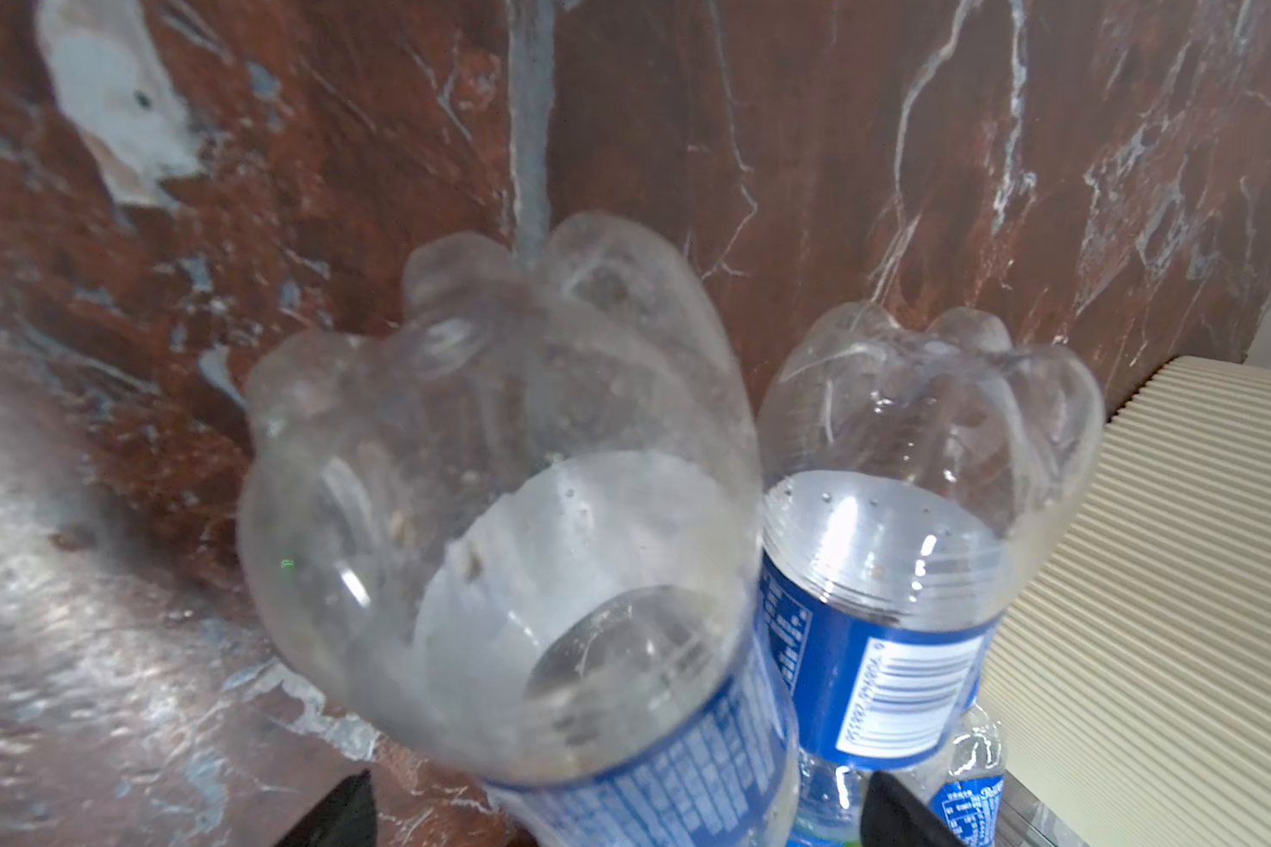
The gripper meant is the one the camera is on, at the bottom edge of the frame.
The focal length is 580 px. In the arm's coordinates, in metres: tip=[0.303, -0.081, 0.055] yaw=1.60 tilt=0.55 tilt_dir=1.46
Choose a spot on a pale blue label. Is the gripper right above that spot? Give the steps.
Pale blue label: at (649, 819)
Going straight down, the gripper lands at: (611, 811)
Error right in the picture ~ 0.000 m
Error up in the picture ~ 0.013 m
Picture right, in the arm's axes = (cos(yaw), sin(yaw)) = (cos(1.60), sin(1.60)) = (-0.029, 1.000)
Picture up, in the arm's axes = (-sin(yaw), cos(yaw)) = (-1.000, -0.029)
Move = error right * picture right + error up * picture up = 0.000 * (-0.029, 1.000) + 0.013 * (-1.000, -0.029) = (-0.013, 0.000) m
Target = tip + move = (0.303, -0.081) + (-0.013, 0.000) = (0.290, -0.081) m
Distance to move = sqrt((-0.013)**2 + 0.000**2) = 0.013 m
Lined up (within 0.02 m)? 0.013 < 0.02, so yes
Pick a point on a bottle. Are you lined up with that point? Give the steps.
Bottle: at (929, 438)
Going straight down, the gripper lands at: (611, 811)
Error right in the picture ~ 0.063 m
Error up in the picture ~ 0.047 m
Picture right, in the arm's axes = (cos(yaw), sin(yaw)) = (cos(1.60), sin(1.60)) = (-0.029, 1.000)
Picture up, in the arm's axes = (-sin(yaw), cos(yaw)) = (-1.000, -0.029)
Move = error right * picture right + error up * picture up = 0.063 * (-0.029, 1.000) + 0.047 * (-1.000, -0.029) = (-0.049, 0.062) m
Target = tip + move = (0.303, -0.081) + (-0.049, 0.062) = (0.254, -0.019) m
Distance to move = sqrt((-0.049)**2 + 0.062**2) = 0.079 m
Lined up (within 0.02 m)? 0.079 >= 0.02, so no
